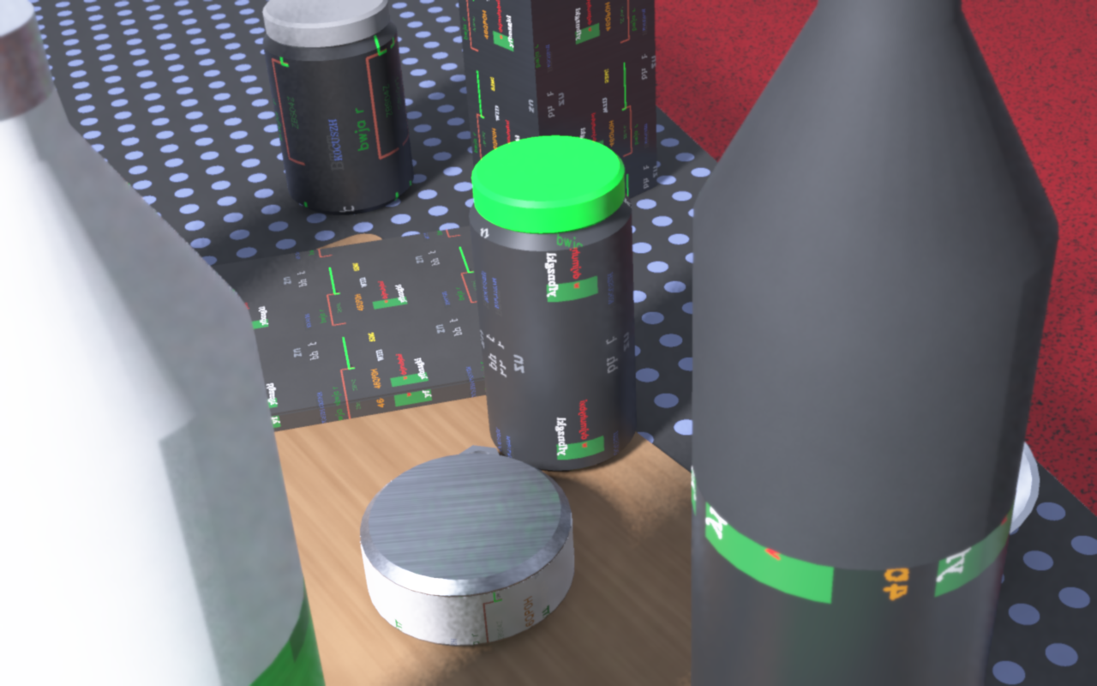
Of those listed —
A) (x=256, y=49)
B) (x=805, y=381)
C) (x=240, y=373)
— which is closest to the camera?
(x=240, y=373)

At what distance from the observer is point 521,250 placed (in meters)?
0.57

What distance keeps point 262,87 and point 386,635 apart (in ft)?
1.88

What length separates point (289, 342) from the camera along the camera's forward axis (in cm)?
72.5

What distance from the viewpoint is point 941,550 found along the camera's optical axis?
1.174 feet

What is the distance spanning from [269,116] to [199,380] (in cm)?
71.8

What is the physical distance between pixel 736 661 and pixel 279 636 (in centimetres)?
13.1

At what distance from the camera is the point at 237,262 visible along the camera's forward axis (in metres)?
0.80

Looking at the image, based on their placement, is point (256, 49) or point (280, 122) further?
point (256, 49)

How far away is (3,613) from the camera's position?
0.30 metres

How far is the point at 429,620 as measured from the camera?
1.791 feet

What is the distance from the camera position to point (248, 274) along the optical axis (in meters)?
0.78

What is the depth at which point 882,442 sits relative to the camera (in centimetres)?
33.5

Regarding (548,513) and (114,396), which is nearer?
(114,396)

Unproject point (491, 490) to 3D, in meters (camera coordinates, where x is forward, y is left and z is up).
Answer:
(0.580, 0.023, -0.060)

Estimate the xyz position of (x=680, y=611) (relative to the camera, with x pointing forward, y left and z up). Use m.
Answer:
(0.566, -0.053, -0.107)

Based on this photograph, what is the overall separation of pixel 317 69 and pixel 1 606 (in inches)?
21.44
